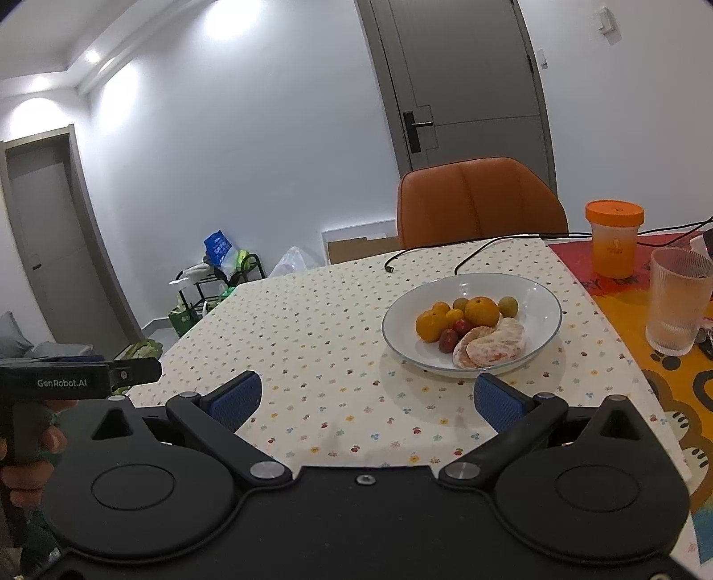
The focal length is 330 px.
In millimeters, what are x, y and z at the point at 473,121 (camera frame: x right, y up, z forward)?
(578, 933, 1546)

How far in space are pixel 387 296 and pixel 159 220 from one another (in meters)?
2.31

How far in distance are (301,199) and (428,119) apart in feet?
2.85

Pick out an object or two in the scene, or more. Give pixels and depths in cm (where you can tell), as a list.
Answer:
- white bowl (542, 292): 36.5 cm
- ribbed glass (678, 301)
- peeled citrus (493, 346): 31.0 cm
- orange-lidded jar (614, 239): 38.9 cm
- dark red fruit (448, 341): 35.2 cm

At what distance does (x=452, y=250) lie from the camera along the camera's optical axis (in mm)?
654

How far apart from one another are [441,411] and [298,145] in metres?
1.82

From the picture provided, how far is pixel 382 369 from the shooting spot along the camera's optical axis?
0.36 m

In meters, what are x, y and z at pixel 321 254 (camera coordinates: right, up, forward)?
(-0.271, 0.252, 2.030)

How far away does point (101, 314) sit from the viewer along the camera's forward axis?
2.13 meters

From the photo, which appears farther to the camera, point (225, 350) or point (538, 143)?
point (538, 143)

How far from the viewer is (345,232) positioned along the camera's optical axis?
192.8 centimetres

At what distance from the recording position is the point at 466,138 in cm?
159.4

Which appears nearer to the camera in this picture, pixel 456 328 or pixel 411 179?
pixel 456 328

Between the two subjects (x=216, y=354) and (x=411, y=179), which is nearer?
(x=216, y=354)

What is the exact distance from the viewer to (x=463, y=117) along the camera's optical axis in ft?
5.08

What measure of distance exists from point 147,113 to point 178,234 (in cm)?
97.5

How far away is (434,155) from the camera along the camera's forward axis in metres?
1.67

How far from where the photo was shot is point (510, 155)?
1584 mm
